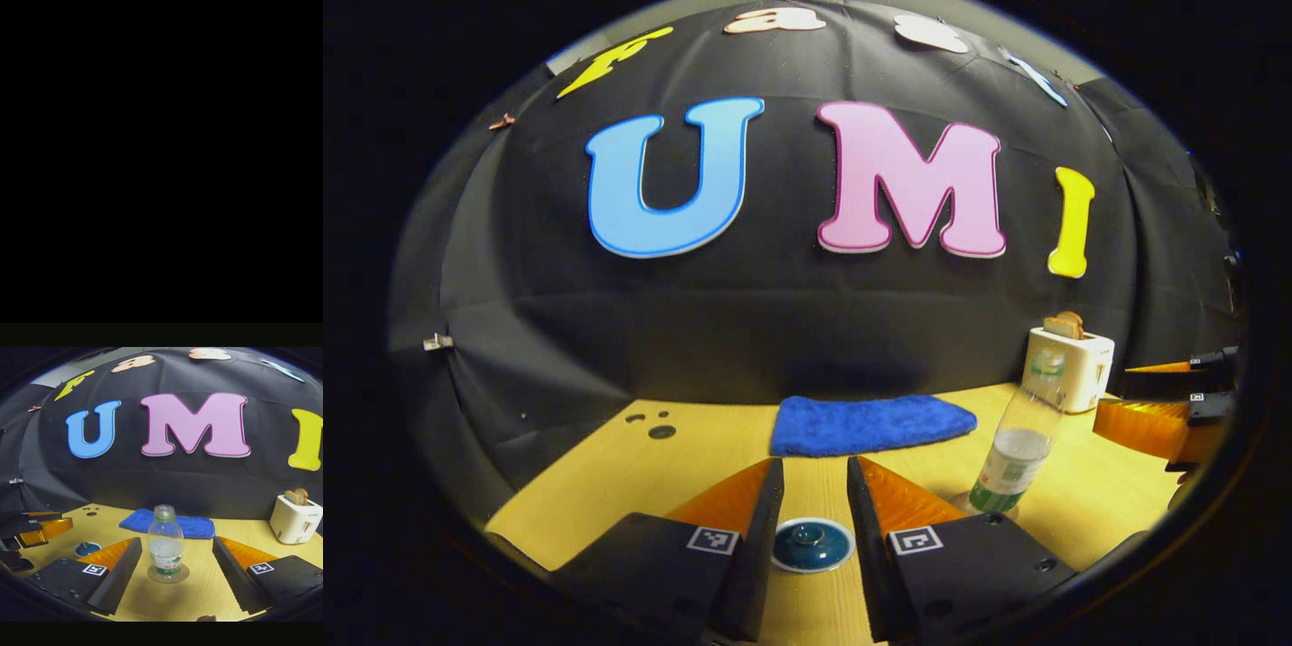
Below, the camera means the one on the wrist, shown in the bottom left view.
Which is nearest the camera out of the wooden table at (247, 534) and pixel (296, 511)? pixel (296, 511)
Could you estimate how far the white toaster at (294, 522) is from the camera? approximately 33.4 centimetres
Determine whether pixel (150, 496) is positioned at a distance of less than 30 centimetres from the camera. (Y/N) N
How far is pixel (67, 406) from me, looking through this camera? approximately 66.3 centimetres
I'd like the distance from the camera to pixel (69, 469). approximately 74.4 centimetres
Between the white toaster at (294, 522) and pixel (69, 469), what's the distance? approximately 110.6 centimetres
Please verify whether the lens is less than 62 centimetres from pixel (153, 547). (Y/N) Y
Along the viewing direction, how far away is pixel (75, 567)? approximately 6.9 centimetres
